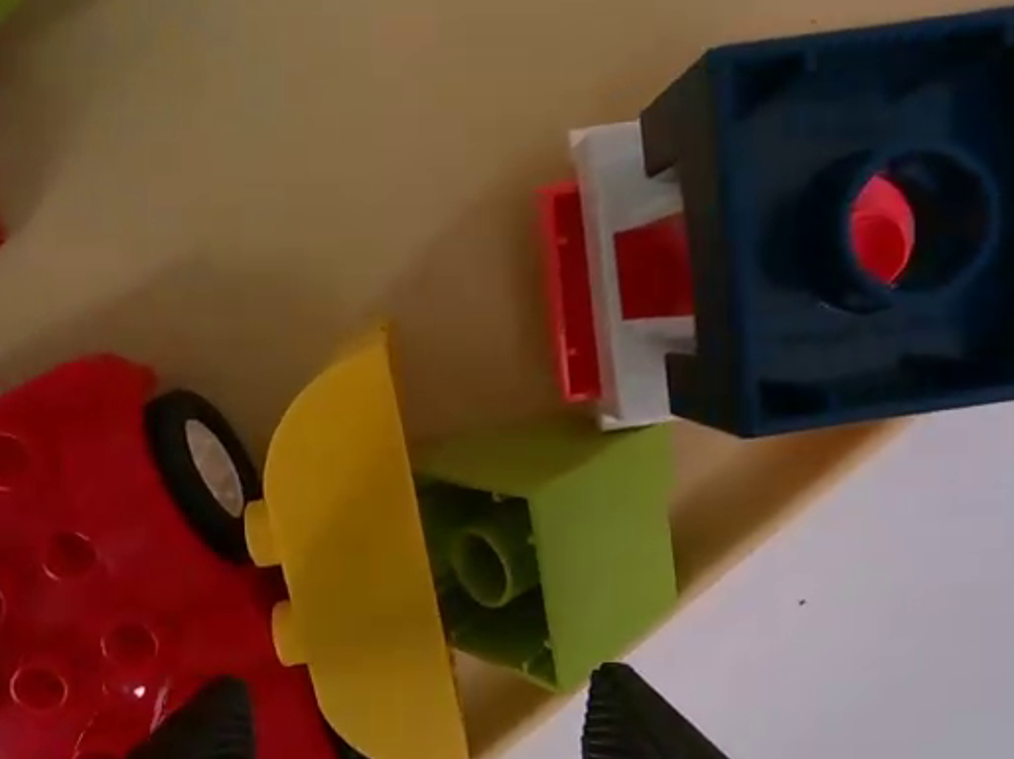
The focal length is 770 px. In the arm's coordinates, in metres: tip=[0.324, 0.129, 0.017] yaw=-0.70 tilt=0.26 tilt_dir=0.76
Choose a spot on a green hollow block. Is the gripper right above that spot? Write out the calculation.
Green hollow block: pixel (610, 547)
Going straight down, the gripper lands at: (420, 659)
Gap right in the image ≈ 0.028 m
Gap up in the image ≈ 0.015 m
Image right, in the arm's axes = (cos(yaw), sin(yaw)) = (cos(-0.70), sin(-0.70)) = (0.765, -0.644)
Image up, in the arm's axes = (-sin(yaw), cos(yaw)) = (0.644, 0.765)
Move = gap right × image right + gap up × image up = 0.028 × (0.765, -0.644) + 0.015 × (0.644, 0.765) = (0.031, -0.007) m
Goal = tip + move = (0.324, 0.129) + (0.031, -0.007) = (0.355, 0.122) m
Distance to move = √(0.031² + (-0.007)²) = 0.032 m
Lined up (within 0.02 m)? 0.032 ≥ 0.02, so no
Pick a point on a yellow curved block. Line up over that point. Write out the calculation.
Yellow curved block: pixel (365, 584)
Going straight down, the gripper lands at: (420, 659)
Gap right in the image ≈ -0.007 m
Gap up in the image ≈ 0.012 m
Image right, in the arm's axes = (cos(yaw), sin(yaw)) = (cos(-0.70), sin(-0.70)) = (0.765, -0.644)
Image up, in the arm's axes = (-sin(yaw), cos(yaw)) = (0.644, 0.765)
Move = gap right × image right + gap up × image up = -0.007 × (0.765, -0.644) + 0.012 × (0.644, 0.765) = (0.002, 0.014) m
Goal = tip + move = (0.324, 0.129) + (0.002, 0.014) = (0.326, 0.143) m
Distance to move = √(0.002² + 0.014²) = 0.014 m
Lined up already (within 0.02 m)? 0.014 < 0.02, so yes
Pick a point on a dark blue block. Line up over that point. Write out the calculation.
Dark blue block: pixel (728, 249)
Going straight down, the gripper lands at: (420, 659)
Gap right in the image ≈ 0.025 m
Gap up in the image ≈ 0.055 m
Image right, in the arm's axes = (cos(yaw), sin(yaw)) = (cos(-0.70), sin(-0.70)) = (0.765, -0.644)
Image up, in the arm's axes = (-sin(yaw), cos(yaw)) = (0.644, 0.765)
Move = gap right × image right + gap up × image up = 0.025 × (0.765, -0.644) + 0.055 × (0.644, 0.765) = (0.055, 0.026) m
Goal = tip + move = (0.324, 0.129) + (0.055, 0.026) = (0.379, 0.155) m
Distance to move = √(0.055² + 0.026²) = 0.061 m
Lined up already (within 0.02 m)? 0.061 ≥ 0.02, so no
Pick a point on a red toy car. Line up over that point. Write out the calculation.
Red toy car: pixel (70, 566)
Going straight down, the gripper lands at: (420, 659)
Gap right in the image ≈ -0.050 m
Gap up in the image ≈ 0.013 m
Image right, in the arm's axes = (cos(yaw), sin(yaw)) = (cos(-0.70), sin(-0.70)) = (0.765, -0.644)
Image up, in the arm's axes = (-sin(yaw), cos(yaw)) = (0.644, 0.765)
Move = gap right × image right + gap up × image up = -0.050 × (0.765, -0.644) + 0.013 × (0.644, 0.765) = (-0.030, 0.042) m
Goal = tip + move = (0.324, 0.129) + (-0.030, 0.042) = (0.294, 0.171) m
Distance to move = √((-0.030)² + 0.042²) = 0.052 m
Lined up already (within 0.02 m)? 0.052 ≥ 0.02, so no
